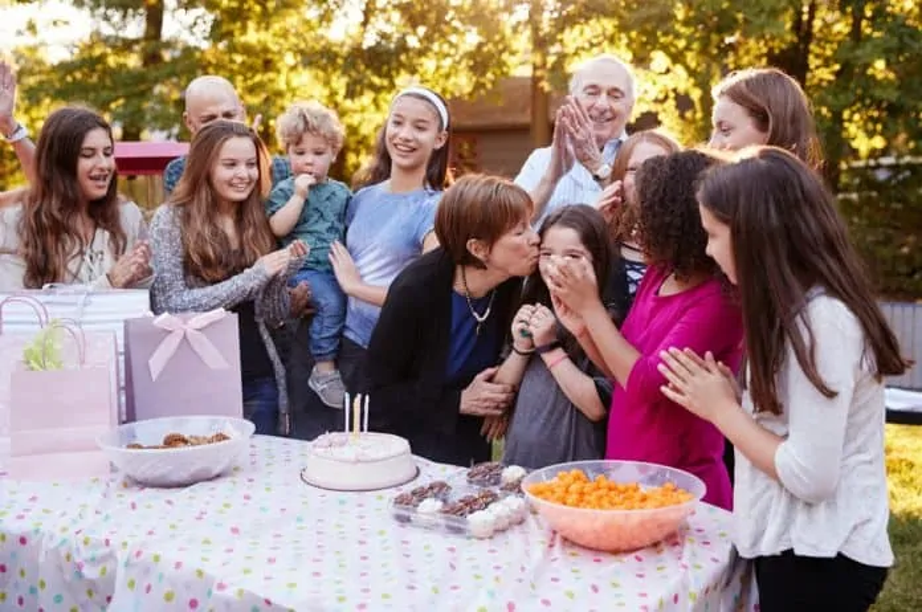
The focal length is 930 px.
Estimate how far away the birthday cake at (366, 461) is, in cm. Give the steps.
Endpoints: (304, 464), (417, 464)
Actual size ≈ 26.6 cm
Size in pixels = 417 - 304 = 113 px
Distance from the camera = focal length * actual size / size in pixels = 930 * 26.6 / 113 = 218.9 cm
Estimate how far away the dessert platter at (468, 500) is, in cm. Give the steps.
Endpoints: (392, 510), (527, 474)
Actual size ≈ 29.1 cm
Size in pixels = sqrt((527 - 392)^2 + (510 - 474)^2) = 140 px
Distance from the camera = focal length * actual size / size in pixels = 930 * 29.1 / 140 = 193.3 cm
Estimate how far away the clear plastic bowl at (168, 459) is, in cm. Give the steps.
Endpoints: (101, 445), (253, 434)
Actual size ≈ 35.9 cm
Size in pixels = sqrt((253 - 101)^2 + (445 - 434)^2) = 152 px
Distance from the camera = focal length * actual size / size in pixels = 930 * 35.9 / 152 = 219.7 cm
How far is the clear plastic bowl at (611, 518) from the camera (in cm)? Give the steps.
Endpoints: (522, 491), (704, 491)
Actual size ≈ 34.5 cm
Size in pixels = 704 - 522 = 182 px
Distance from the camera = focal length * actual size / size in pixels = 930 * 34.5 / 182 = 176.3 cm
